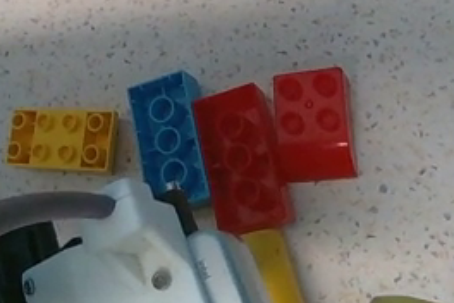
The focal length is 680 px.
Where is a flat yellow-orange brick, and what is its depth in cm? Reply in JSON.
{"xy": [62, 140], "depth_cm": 35.3}
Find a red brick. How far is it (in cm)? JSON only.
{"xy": [245, 155], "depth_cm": 30.9}
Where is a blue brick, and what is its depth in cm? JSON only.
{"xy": [167, 136], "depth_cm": 32.6}
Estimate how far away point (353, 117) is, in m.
0.311
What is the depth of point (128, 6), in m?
0.380
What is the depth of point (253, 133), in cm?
30.9
